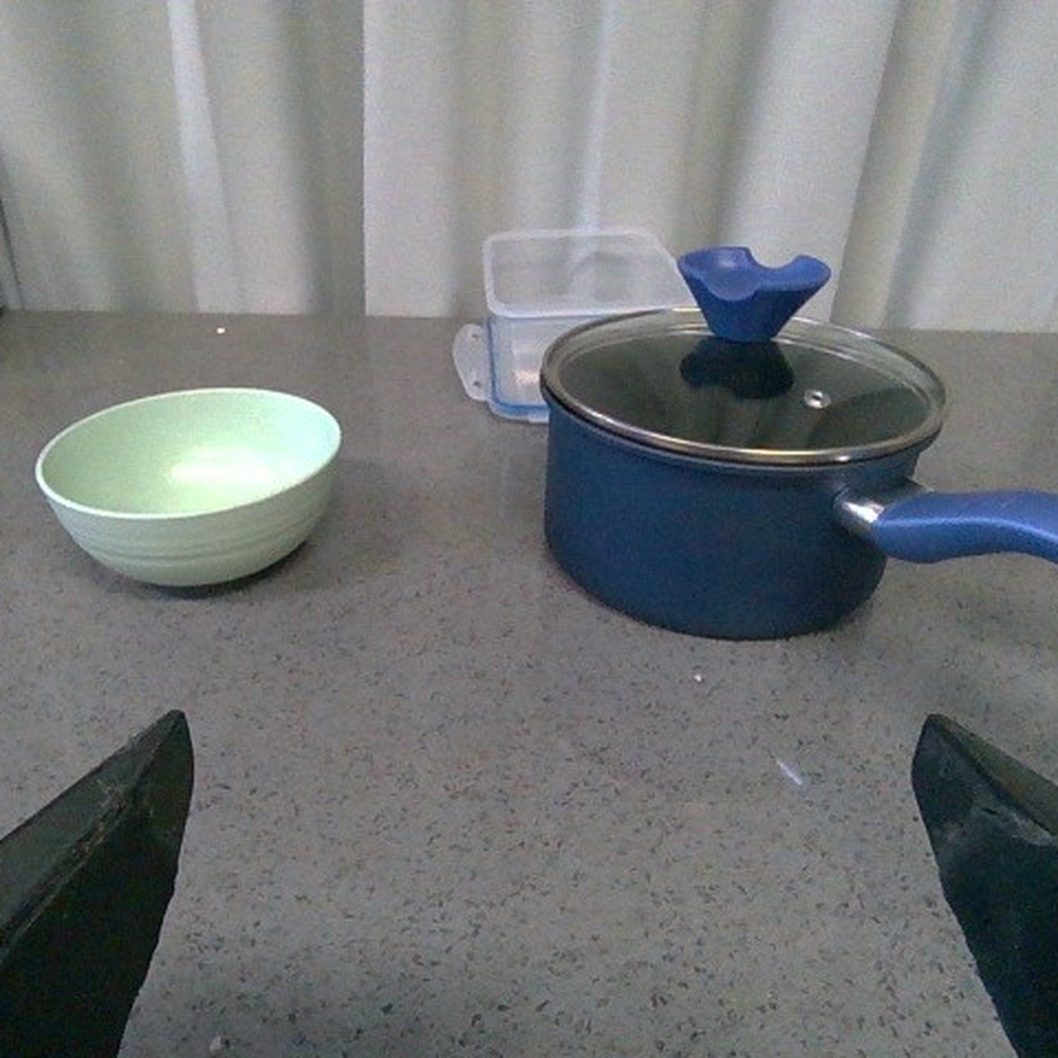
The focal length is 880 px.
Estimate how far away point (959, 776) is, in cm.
9.2
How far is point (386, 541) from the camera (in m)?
0.43
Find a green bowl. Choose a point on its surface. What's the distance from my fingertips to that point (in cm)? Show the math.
Where the fingertips would meet: pixel (532, 737), depth ≈ 10.0 cm
Green bowl: pixel (195, 486), depth ≈ 44.8 cm
Ahead = object depth - fingertip depth = 44.8 - 10.0 = 34.8 cm
Right of the fingertips ≈ -14.5 cm
Down from the fingertips ≈ -5.0 cm
Distance = √(ahead² + right² + down²) = √(34.8² + (-14.5)² + (-5.0)²) = 38.0 cm
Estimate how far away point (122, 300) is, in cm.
76.8
